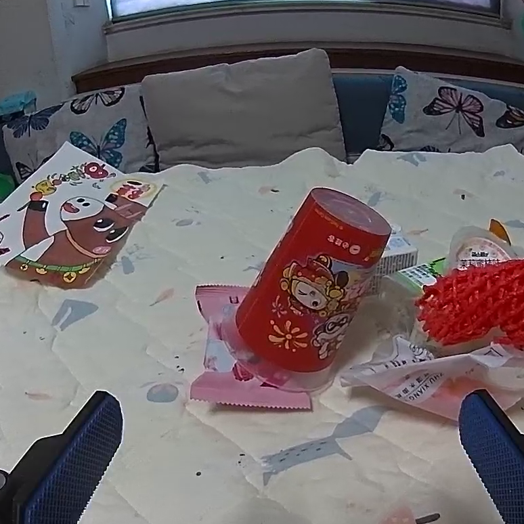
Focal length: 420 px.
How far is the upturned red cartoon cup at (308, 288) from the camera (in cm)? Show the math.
Actual size ≈ 6.6 cm
Endpoints: (263, 265), (356, 313)
Size in the image = √((356 - 263)² + (313 - 265)²) = 105 px
Distance from the camera = focal length · actual size / size in the image = 420 · 6.6 / 105 = 26.4 cm
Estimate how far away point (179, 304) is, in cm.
38.0
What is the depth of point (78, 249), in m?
0.456
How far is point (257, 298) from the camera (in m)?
0.268
